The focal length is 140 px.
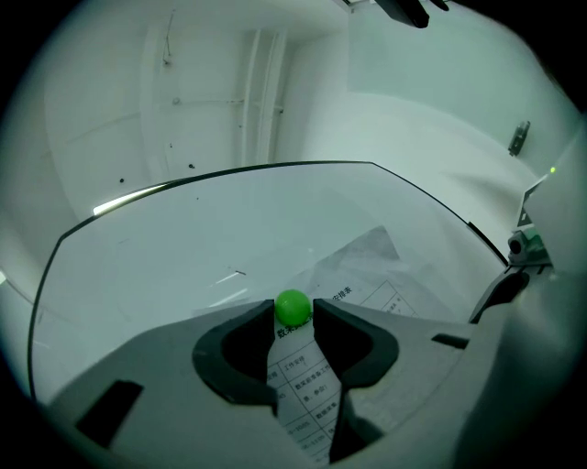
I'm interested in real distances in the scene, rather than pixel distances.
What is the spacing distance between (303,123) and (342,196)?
1850mm

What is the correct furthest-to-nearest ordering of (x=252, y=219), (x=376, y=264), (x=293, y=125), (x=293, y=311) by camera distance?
1. (x=293, y=125)
2. (x=252, y=219)
3. (x=376, y=264)
4. (x=293, y=311)

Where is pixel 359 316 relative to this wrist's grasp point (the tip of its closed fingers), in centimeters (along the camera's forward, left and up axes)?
(-4.6, -2.7, 0.8)

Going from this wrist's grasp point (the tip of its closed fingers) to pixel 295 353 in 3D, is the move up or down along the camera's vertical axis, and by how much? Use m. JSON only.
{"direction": "down", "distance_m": 0.036}

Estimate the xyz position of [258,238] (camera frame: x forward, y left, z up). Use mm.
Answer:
(163, 44, -7)

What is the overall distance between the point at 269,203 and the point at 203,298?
0.534 feet

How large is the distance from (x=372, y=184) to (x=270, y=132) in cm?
194.0

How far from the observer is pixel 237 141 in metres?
1.750

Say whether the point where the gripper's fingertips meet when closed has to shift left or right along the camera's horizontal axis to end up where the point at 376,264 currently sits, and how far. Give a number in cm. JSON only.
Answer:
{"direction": "right", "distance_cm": 9.4}

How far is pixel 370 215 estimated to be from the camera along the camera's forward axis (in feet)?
0.785

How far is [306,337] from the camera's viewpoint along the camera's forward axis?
0.303ft

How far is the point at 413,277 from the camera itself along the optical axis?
146 mm

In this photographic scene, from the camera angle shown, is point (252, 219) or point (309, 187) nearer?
point (252, 219)

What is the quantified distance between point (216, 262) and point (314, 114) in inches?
77.07

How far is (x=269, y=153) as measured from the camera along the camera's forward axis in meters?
1.945

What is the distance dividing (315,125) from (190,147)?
1.691 m

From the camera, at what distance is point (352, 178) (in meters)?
0.385

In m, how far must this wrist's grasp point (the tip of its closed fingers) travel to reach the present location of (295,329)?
0.028

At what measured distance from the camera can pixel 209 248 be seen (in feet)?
0.465

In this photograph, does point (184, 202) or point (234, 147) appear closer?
point (184, 202)

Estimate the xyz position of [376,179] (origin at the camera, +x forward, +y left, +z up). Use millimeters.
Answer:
(436, -294, 194)

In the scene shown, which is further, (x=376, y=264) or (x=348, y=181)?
(x=348, y=181)

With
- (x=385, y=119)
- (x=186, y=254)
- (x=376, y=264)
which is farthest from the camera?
(x=385, y=119)

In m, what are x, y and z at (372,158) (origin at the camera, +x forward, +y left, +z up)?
(1.097, -0.727, 0.690)

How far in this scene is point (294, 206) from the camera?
0.224 metres

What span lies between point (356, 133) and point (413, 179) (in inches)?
27.20

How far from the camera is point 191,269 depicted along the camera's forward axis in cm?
11.9
